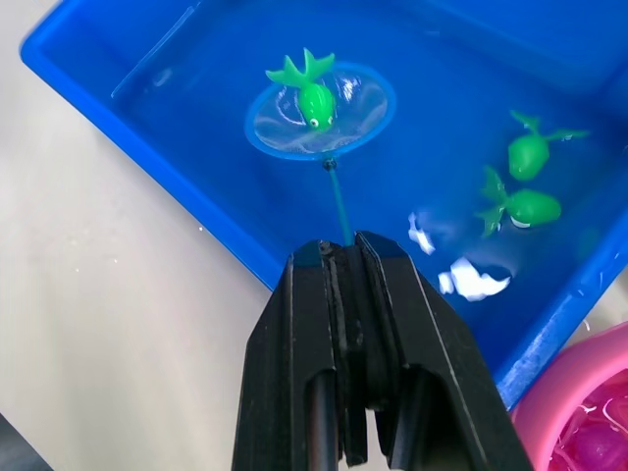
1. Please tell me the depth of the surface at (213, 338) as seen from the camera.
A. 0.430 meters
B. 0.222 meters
B
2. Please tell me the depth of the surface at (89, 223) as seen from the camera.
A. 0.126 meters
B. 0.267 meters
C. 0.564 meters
B
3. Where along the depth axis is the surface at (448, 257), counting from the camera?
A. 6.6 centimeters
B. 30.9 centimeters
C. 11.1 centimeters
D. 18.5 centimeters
D
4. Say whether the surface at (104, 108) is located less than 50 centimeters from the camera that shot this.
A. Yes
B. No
A
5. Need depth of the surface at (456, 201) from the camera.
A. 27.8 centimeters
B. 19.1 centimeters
B
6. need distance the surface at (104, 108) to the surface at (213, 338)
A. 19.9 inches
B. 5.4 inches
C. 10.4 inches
B
